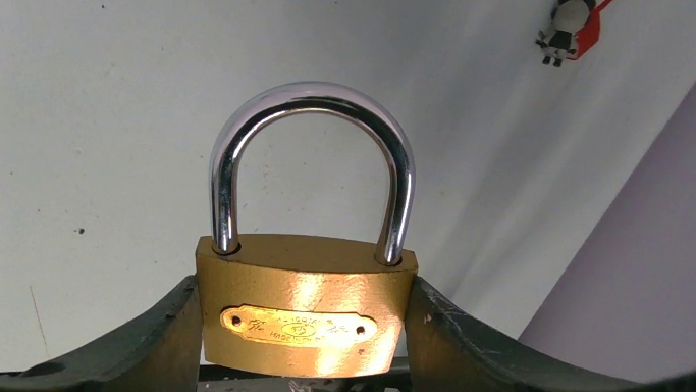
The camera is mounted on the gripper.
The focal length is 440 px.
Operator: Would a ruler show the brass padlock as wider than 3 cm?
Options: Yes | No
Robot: Yes
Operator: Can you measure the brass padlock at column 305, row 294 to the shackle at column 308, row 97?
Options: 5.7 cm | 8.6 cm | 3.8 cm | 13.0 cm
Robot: 5.7 cm
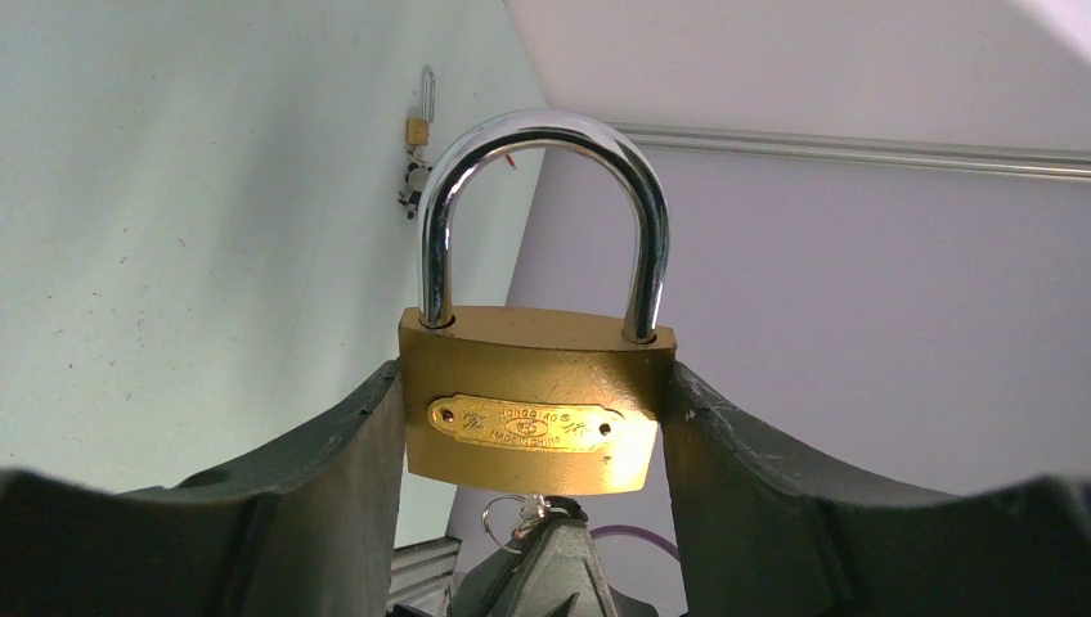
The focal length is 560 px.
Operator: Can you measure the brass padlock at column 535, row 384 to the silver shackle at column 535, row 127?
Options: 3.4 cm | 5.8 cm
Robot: 5.8 cm
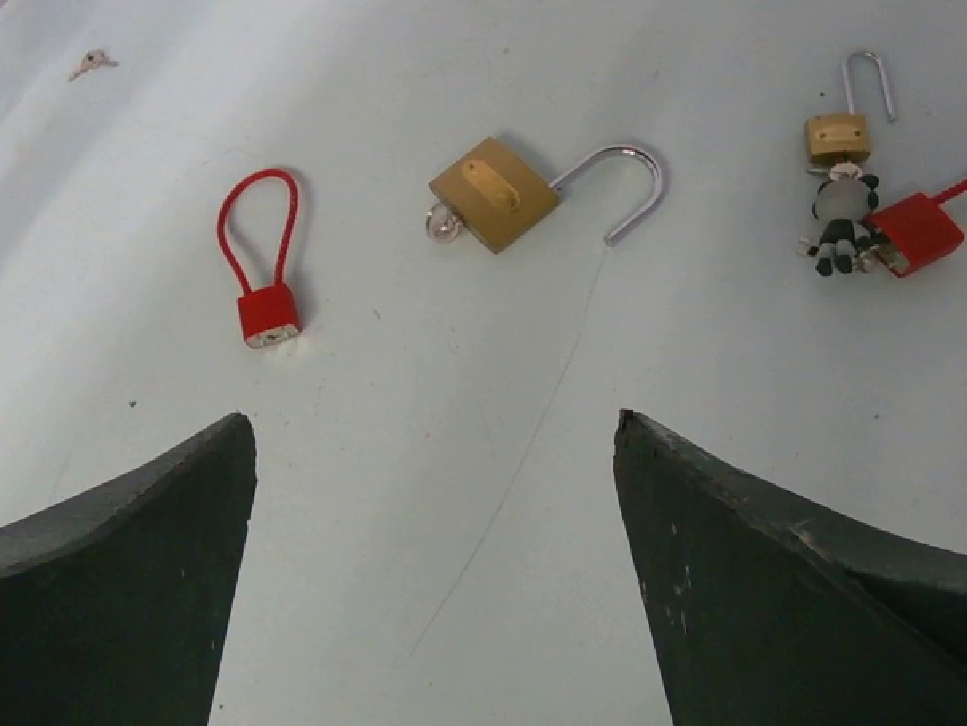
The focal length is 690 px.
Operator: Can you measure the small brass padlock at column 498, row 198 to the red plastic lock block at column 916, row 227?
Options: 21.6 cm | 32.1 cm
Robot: 21.6 cm
